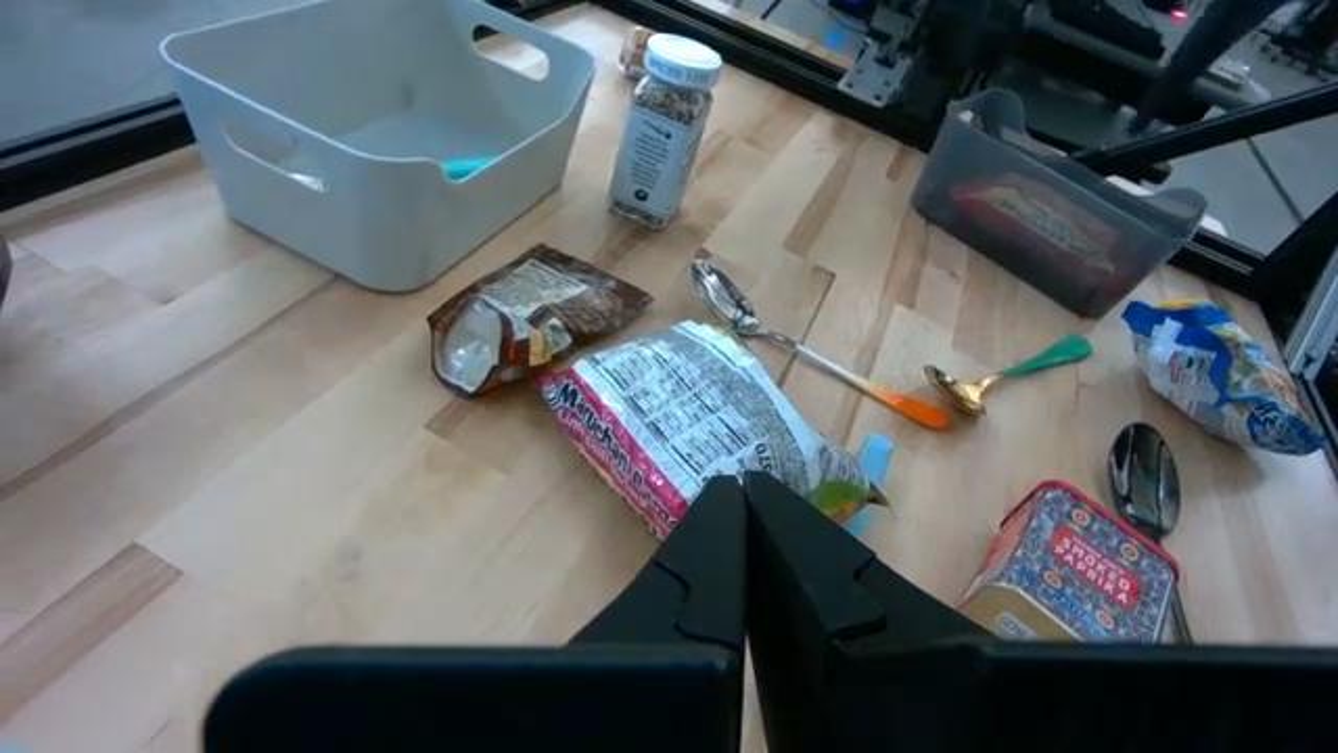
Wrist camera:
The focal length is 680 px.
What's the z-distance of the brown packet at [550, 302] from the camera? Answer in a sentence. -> The range from the camera to the brown packet at [550, 302] is 35.2 cm.
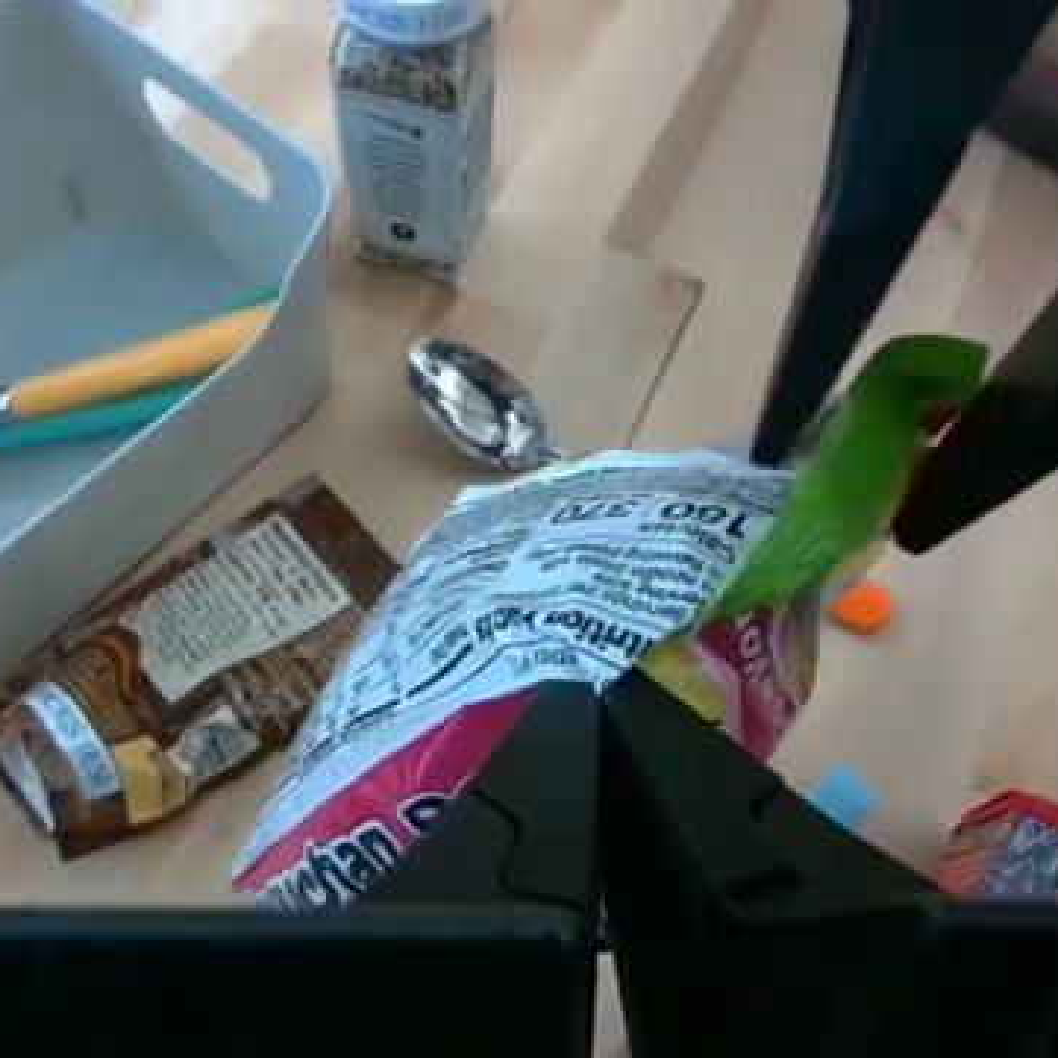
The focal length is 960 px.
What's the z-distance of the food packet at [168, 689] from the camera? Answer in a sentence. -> The range from the camera to the food packet at [168, 689] is 25.9 cm.
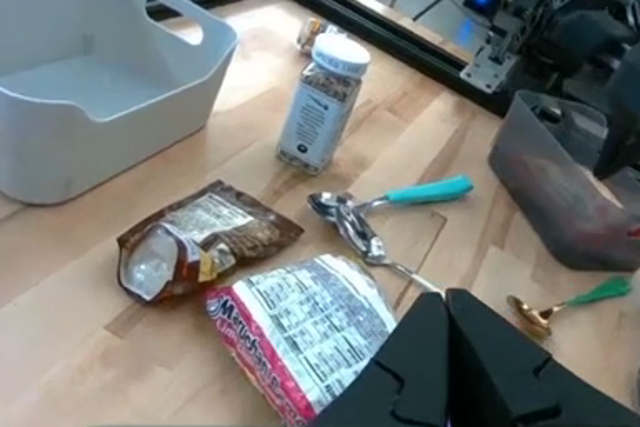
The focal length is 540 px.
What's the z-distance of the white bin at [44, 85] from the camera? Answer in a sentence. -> The range from the camera to the white bin at [44, 85] is 40.9 cm.
